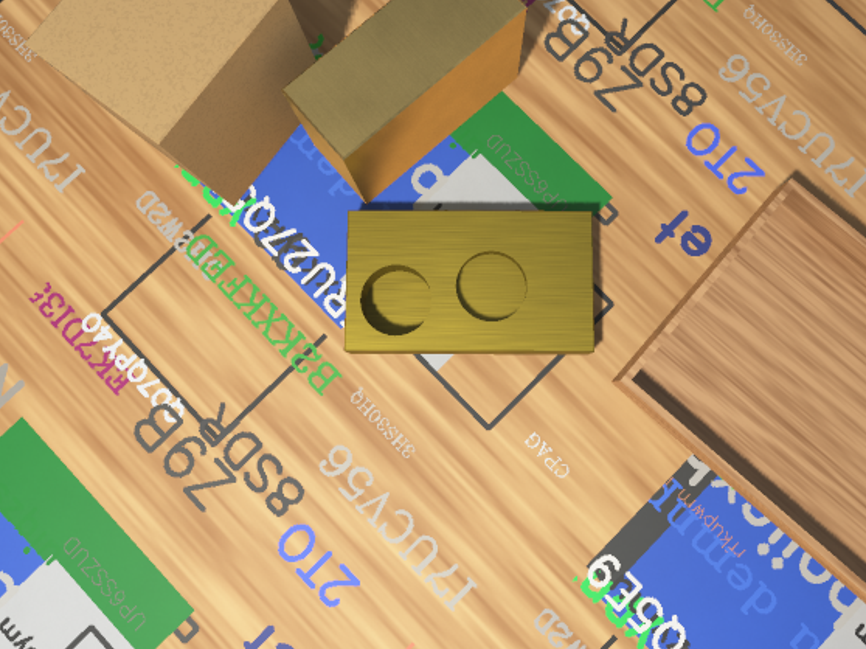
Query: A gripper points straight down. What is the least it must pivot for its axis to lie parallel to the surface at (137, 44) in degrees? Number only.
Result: 90
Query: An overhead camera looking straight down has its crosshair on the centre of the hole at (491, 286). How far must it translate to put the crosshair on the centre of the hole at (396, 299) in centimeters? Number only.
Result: 4.2
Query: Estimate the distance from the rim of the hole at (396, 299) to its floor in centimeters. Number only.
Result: 1.8
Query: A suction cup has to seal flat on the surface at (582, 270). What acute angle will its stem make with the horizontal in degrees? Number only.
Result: 90
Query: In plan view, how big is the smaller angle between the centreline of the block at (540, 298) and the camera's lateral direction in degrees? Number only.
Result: 1
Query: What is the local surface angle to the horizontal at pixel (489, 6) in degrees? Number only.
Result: 0
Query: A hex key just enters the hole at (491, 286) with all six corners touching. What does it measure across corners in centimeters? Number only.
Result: 3.1
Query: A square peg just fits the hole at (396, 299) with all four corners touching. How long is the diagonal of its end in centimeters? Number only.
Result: 3.1
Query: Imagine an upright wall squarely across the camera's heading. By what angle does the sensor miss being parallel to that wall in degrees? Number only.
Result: 84
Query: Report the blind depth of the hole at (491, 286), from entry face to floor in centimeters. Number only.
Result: 0.8
